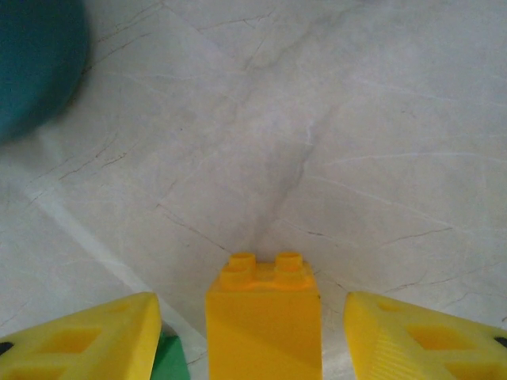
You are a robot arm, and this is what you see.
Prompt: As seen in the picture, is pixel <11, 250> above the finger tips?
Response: yes

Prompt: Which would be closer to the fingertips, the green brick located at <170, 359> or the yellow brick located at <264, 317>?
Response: yellow brick

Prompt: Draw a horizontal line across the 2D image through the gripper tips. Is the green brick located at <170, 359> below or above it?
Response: below

